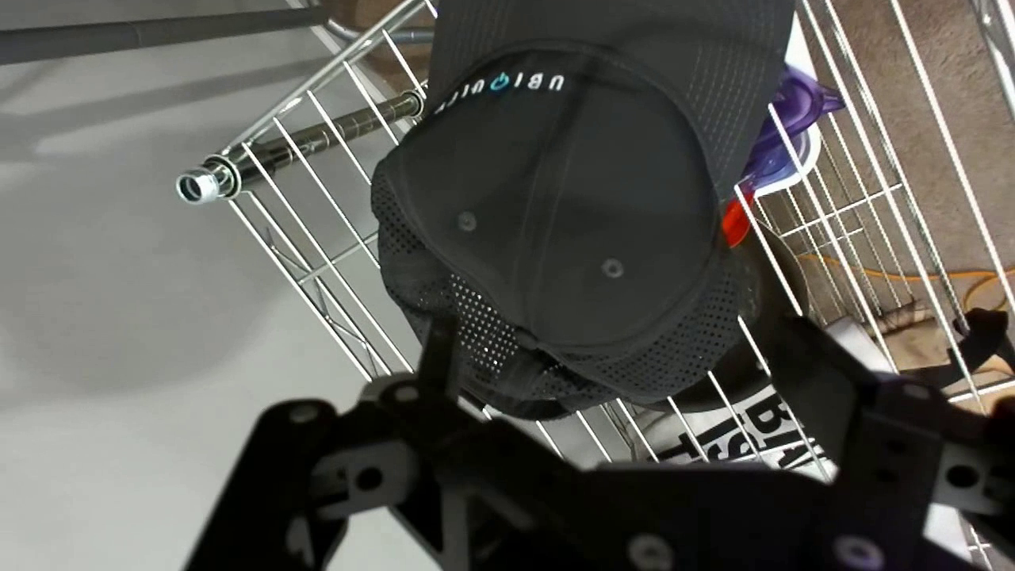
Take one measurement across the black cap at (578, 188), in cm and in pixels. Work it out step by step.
Physical span ≈ 14.1 cm
Opposite edges: (387, 157), (719, 211)
Apparent span = √((719 - 387)² + (211 - 157)²) = 336 px
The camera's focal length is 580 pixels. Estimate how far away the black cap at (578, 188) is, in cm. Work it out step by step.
Depth = focal length × physical span / apparent span = 580 × 14.1 / 336 = 24.3 cm
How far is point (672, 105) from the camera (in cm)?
21.9
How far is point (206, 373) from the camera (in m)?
0.647
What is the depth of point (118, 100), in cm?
72.3
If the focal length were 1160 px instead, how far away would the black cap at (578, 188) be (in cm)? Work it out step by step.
Depth = focal length × physical span / apparent span = 1160 × 14.1 / 336 = 48.7 cm
